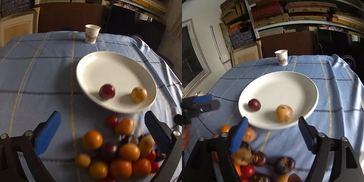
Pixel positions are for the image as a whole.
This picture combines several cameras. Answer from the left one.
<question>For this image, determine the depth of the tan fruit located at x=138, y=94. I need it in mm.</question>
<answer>257 millimetres</answer>
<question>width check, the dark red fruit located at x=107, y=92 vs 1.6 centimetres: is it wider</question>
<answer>Yes</answer>
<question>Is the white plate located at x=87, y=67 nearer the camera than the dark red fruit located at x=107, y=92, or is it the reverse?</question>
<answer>The dark red fruit</answer>
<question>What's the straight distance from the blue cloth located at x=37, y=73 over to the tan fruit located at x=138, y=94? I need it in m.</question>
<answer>0.304 metres</answer>
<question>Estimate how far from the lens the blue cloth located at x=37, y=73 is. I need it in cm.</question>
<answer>27.1 centimetres</answer>
